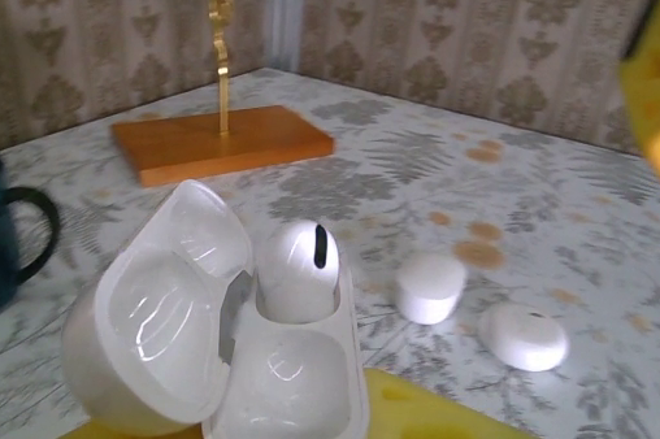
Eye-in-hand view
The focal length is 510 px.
I need the white charging case located at <170, 348> at the white cap located at <430, 278>. Do I move it left or right in the picture?
Answer: right
which direction in depth does the white cap located at <430, 278> travel to get to the white charging case located at <170, 348>: farther from the camera or closer to it?
Answer: closer
Is the white cap located at <430, 278> narrow enough to grasp if the fingers open to 0.03 m?
Answer: no
